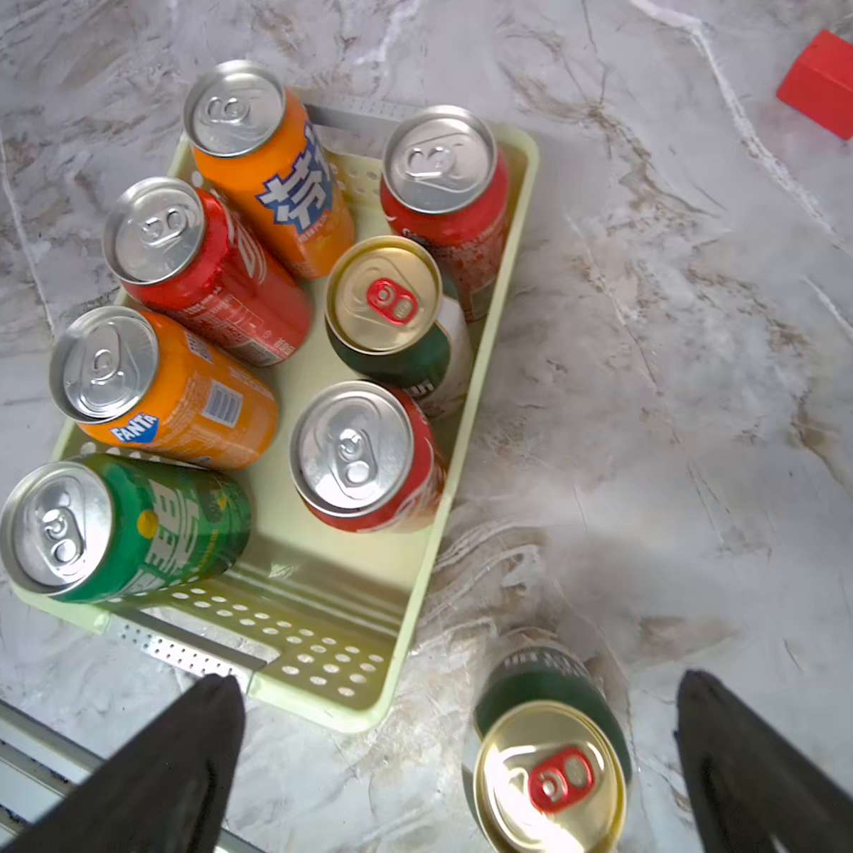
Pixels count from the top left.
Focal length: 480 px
Question: Imagine arms parked at each side of the frame. Which arm, left or right, would need to stretch less to reach the small red block seen at (x=836, y=84)?
[A] right [B] left
Answer: [A] right

Question: Suppose the wrist-camera picture is spun 180 degrees. Of the small red block seen at (x=836, y=84) or the dark green aluminium drink can seen at (x=116, y=528), which ends up closer to the image's top?
[A] the small red block [B] the dark green aluminium drink can
Answer: [B] the dark green aluminium drink can

Question: Printing this photo line by line beginning at the top, would the dark green aluminium drink can seen at (x=116, y=528) start printing later than the red can seen at (x=192, y=264)?
[A] yes [B] no
Answer: [A] yes

Question: To close up the packing gap between the gripper and the small red block seen at (x=836, y=84), which direction should the small red block seen at (x=836, y=84) be pushed, as seen from the camera, right or left?
[A] left [B] right
Answer: [A] left

Question: To place a caption next to the dark green aluminium drink can seen at (x=116, y=528) inside the gap between the dark green aluminium drink can seen at (x=116, y=528) and the gripper, should it sit to the left or right of the dark green aluminium drink can seen at (x=116, y=528)?
[A] left [B] right
Answer: [B] right

Question: If the dark green aluminium drink can seen at (x=116, y=528) and the small red block seen at (x=836, y=84) were towed in a line straight toward the camera, would the dark green aluminium drink can seen at (x=116, y=528) be in front?
[A] no [B] yes
Answer: [B] yes

